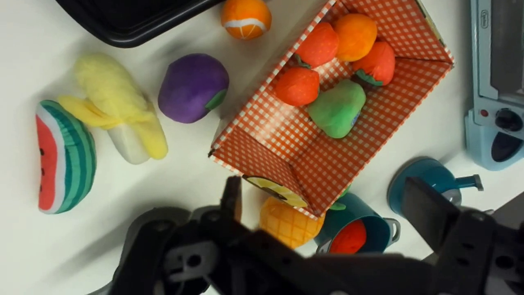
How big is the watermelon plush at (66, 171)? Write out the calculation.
Real size ≈ 11.7 cm
Endpoints: (65, 110), (68, 210)
Size in pixels = sqrt((68 - 65)^2 + (210 - 110)^2) = 100 px
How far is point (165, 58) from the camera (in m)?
0.354
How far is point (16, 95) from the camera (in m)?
0.320
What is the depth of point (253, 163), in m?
0.369
